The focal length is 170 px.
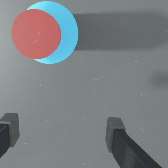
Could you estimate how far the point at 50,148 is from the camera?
1.103 feet

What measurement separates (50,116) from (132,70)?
0.17m

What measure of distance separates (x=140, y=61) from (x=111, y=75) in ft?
0.17

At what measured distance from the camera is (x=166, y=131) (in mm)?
338

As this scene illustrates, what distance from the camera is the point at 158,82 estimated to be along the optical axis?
307mm

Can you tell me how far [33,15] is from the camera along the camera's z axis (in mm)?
100

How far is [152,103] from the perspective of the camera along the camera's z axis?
31.9cm

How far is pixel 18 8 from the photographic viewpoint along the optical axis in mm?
258

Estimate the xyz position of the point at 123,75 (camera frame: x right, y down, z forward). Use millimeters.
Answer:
(67, -14, 300)

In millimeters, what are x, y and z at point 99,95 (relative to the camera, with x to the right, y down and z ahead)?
(28, 20, 308)

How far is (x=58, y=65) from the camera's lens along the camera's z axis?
0.946 feet

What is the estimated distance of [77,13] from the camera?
26.6 cm

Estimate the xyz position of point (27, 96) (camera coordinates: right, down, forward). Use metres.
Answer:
(-0.102, 0.023, 0.302)

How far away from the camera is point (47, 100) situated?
0.31 metres
